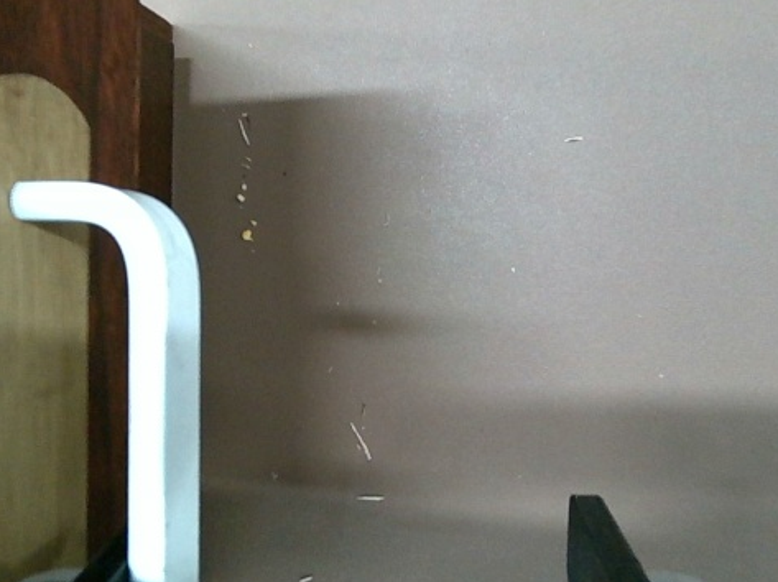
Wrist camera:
<question>Where does the handle at (163, 410) sit laterally compared with the fingertips? Give it in centimetres.</question>
<answer>Looks like 3.6 cm left.</answer>
<question>Where does the handle at (163, 410) lie vertically with respect to the gripper's line of approach, according to the wrist camera? Give it in centimetres.</question>
<answer>Shift 4.1 cm up to line up.</answer>
